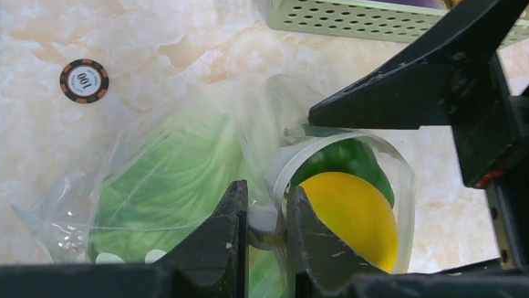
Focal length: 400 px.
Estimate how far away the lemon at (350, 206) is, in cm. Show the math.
Physical span ≈ 5.3 cm
Endpoints: (314, 175), (397, 246)
Span in the image = √((397 − 314)² + (246 − 175)²) = 109 px
Distance from the camera = focal length × physical span / span in the image = 400 × 5.3 / 109 = 19.4 cm
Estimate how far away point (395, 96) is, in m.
0.194
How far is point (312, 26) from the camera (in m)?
0.382
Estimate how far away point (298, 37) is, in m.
0.395
